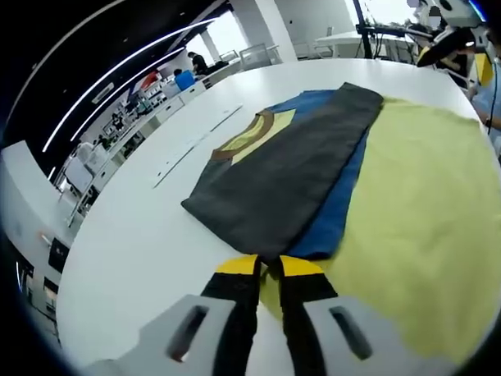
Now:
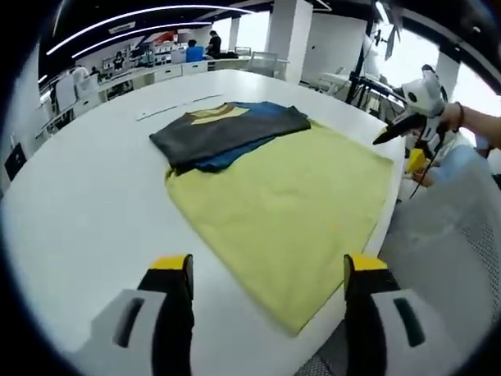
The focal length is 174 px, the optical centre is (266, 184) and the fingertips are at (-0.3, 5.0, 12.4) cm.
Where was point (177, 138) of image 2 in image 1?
[227, 195]
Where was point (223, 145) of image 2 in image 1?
[312, 192]
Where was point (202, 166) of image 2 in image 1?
[307, 255]
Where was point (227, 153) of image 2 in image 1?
[328, 207]
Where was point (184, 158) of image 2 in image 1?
[265, 241]
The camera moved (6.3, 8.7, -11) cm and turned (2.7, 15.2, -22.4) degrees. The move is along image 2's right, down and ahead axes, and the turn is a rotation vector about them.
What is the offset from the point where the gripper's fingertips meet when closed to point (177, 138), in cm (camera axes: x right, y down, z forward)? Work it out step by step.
Match in image 1: (227, 195)
Lens distortion: too large to triangulate
Depth ≈ 28.5 cm
Right of the camera ≈ -16.6 cm
Down from the camera ≈ -8.7 cm
Offset = (right, down, depth) - fingertips = (-16.6, -8.7, 28.5) - (-0.3, 5.0, 12.4) = (-16.3, -13.7, 16.1) cm
Would the fingertips close on that exact spot? no
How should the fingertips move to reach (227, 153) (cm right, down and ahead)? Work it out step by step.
Match in image 1: (328, 207)
Lens distortion: small
Corrected for the turn = (328, 207) rotated by (-2.7, -15.2, 22.4) degrees = (267, 226)
Shift in y = 226 - 153 = 73 px
Pixels from centre = 226 - 184 = 42 px
Depth = (focal length × move down - pixels from centre × move ahead) / shift = (174 × 8.7 - 42 × (-11)) / 73 = (1513.8 - (-462)) / 73 = 1975.8 / 73 = 27.1 cm
Right of the camera ≈ -6.3 cm
Down from the camera ≈ -5.0 cm
Offset = (right, down, depth) - fingertips = (-6.3, -5.0, 27.1) - (-0.3, 5.0, 12.4) = (-6.0, -10.0, 14.7) cm
Would the fingertips close on that exact spot? no
